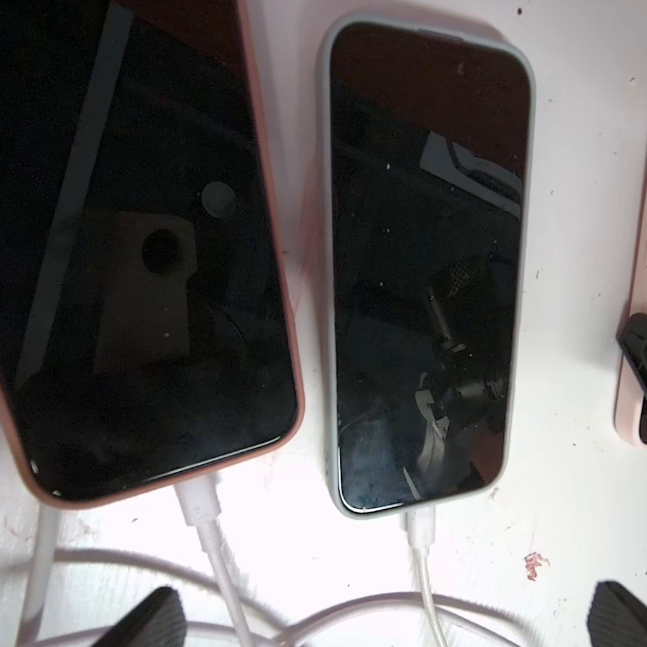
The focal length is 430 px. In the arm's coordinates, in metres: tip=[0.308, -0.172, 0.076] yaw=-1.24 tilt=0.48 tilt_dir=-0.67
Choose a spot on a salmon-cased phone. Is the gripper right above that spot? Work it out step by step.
Salmon-cased phone: pixel (80, 249)
Where the gripper would land: (314, 473)
Error right in the picture ≈ -0.058 m
Error up in the picture ≈ 0.073 m
Picture right, in the arm's axes = (cos(yaw), sin(yaw)) = (cos(-1.24), sin(-1.24)) = (0.325, -0.946)
Picture up, in the arm's axes = (-sin(yaw), cos(yaw)) = (0.946, 0.325)
Move = error right × picture right + error up × picture up = -0.058 × (0.325, -0.946) + 0.073 × (0.946, 0.325) = (0.050, 0.079) m
Goal = tip + move = (0.308, -0.172) + (0.050, 0.079) = (0.358, -0.093) m
Distance to move = √(0.050² + 0.079²) = 0.093 m
Lined up (within 0.02 m)? 0.093 ≥ 0.02, so no
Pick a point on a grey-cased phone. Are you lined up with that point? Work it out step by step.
Grey-cased phone: pixel (425, 268)
Where the gripper would land: (314, 473)
Error right in the picture ≈ 0.040 m
Error up in the picture ≈ 0.068 m
Picture right, in the arm's axes = (cos(yaw), sin(yaw)) = (cos(-1.24), sin(-1.24)) = (0.325, -0.946)
Picture up, in the arm's axes = (-sin(yaw), cos(yaw)) = (0.946, 0.325)
Move = error right × picture right + error up × picture up = 0.040 × (0.325, -0.946) + 0.068 × (0.946, 0.325) = (0.077, -0.016) m
Goal = tip + move = (0.308, -0.172) + (0.077, -0.016) = (0.385, -0.188) m
Distance to move = √(0.077² + (-0.016)²) = 0.079 m
Lined up (within 0.02 m)? 0.079 ≥ 0.02, so no
